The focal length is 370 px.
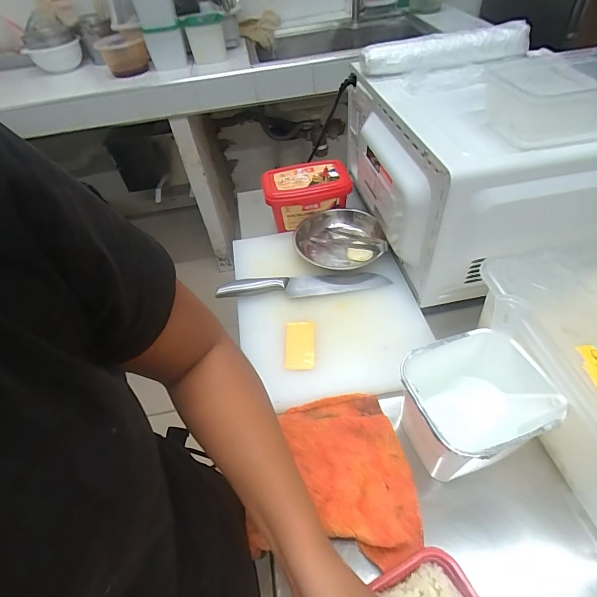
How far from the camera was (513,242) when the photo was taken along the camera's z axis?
0.491 meters

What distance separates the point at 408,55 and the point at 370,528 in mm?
651

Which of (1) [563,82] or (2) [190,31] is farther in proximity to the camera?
(2) [190,31]

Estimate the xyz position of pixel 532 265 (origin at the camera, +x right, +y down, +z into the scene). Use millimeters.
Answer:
(280, -40, 447)

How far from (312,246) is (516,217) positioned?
1.080ft

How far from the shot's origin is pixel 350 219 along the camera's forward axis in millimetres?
682

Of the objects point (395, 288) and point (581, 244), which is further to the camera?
point (395, 288)

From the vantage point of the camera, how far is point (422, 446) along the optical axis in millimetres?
441

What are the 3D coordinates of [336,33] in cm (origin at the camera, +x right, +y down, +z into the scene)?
(13.1, -91.0, 128.3)

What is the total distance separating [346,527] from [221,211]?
4.753 ft

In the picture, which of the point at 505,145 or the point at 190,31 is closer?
the point at 505,145

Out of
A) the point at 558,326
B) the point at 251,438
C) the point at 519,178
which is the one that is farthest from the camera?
the point at 519,178

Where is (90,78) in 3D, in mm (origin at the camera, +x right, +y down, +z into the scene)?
(-722, -765, 1299)

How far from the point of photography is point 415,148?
1.581ft

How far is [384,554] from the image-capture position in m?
0.368

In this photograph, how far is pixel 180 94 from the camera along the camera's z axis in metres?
1.187

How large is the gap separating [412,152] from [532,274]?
21.4cm

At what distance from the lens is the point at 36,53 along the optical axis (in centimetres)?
134.1

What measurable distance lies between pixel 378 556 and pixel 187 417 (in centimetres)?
23.7

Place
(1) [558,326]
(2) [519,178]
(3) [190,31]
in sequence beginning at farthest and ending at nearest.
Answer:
(3) [190,31] → (2) [519,178] → (1) [558,326]

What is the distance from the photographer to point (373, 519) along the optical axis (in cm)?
38.1

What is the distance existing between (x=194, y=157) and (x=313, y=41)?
0.623 m

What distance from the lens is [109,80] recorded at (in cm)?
126.0
